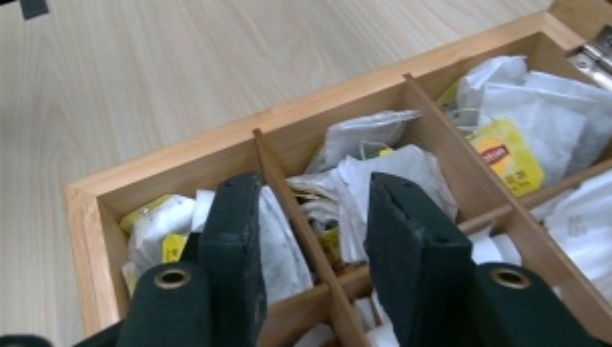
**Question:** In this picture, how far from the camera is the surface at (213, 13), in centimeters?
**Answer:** About 34.6 cm

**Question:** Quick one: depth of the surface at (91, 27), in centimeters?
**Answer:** About 34.5 cm

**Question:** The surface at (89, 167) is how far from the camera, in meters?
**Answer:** About 0.264 m

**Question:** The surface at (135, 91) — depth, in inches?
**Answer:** About 11.8 in

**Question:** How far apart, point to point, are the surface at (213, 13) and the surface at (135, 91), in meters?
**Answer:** About 0.096 m

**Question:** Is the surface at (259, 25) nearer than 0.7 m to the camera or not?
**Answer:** Yes

